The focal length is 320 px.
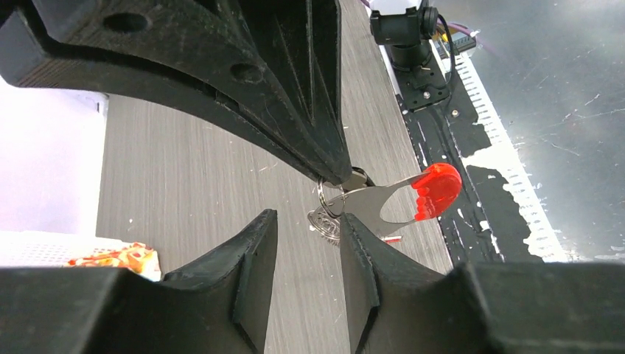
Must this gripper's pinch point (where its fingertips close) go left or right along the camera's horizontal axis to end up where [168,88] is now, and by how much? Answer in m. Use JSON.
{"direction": "left", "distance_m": 0.038}

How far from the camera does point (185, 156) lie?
0.684 meters

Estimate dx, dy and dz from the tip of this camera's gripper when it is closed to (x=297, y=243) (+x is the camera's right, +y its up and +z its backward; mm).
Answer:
(-22, -89, -376)

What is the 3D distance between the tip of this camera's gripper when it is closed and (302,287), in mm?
381

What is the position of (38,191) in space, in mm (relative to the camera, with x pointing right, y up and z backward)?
(-572, -26, -659)

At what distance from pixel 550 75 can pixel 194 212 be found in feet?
2.108

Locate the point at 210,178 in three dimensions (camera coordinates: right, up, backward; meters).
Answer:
(-0.205, 0.001, -0.640)

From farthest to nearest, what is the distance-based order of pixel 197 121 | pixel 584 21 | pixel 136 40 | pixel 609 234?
pixel 197 121, pixel 584 21, pixel 609 234, pixel 136 40

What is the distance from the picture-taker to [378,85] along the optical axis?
56.4 centimetres

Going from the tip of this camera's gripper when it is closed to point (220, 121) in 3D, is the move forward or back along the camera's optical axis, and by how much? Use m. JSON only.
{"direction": "back", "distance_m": 0.040}

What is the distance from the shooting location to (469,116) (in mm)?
485

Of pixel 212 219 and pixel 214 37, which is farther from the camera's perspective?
pixel 212 219

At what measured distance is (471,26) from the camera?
533 mm

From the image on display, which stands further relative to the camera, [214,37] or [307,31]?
[307,31]

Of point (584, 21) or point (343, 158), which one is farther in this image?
point (584, 21)

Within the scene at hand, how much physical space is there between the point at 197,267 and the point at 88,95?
980 mm

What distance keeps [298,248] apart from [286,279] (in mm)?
52

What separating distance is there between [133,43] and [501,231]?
1.532 feet

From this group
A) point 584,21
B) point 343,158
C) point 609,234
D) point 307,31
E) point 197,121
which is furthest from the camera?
point 197,121

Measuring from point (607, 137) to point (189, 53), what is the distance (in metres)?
0.533

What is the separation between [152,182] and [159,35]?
0.709 m

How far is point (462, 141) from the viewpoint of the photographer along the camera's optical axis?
0.477m

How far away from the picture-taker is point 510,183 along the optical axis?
435 millimetres

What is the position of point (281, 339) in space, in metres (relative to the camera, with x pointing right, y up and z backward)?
(-0.047, -0.245, -0.485)

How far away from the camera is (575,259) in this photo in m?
0.382

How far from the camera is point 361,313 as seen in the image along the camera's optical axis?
0.084 meters

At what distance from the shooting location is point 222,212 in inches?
23.69
